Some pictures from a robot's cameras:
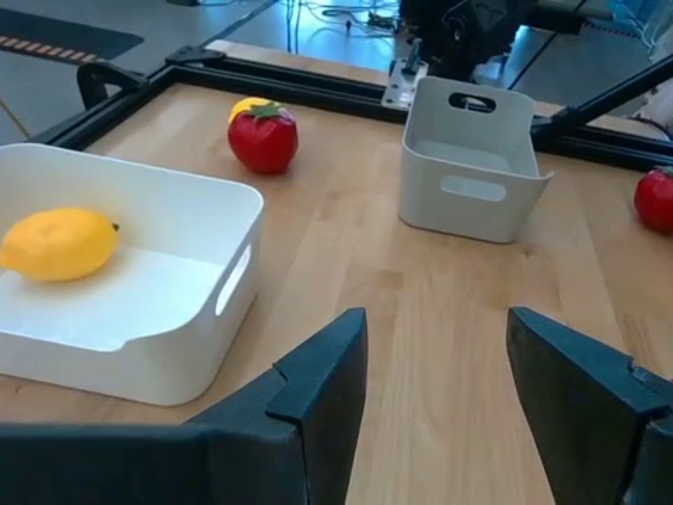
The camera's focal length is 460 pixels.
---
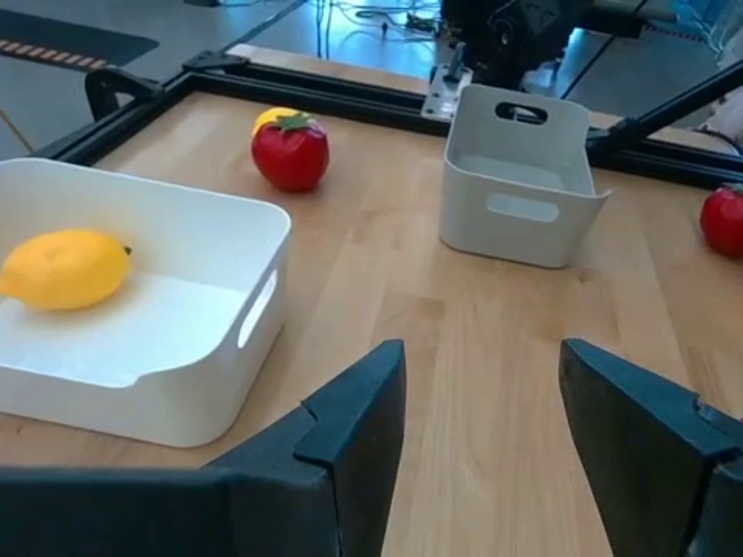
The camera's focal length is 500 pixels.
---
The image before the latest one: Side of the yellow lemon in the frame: left.
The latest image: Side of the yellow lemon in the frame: left.
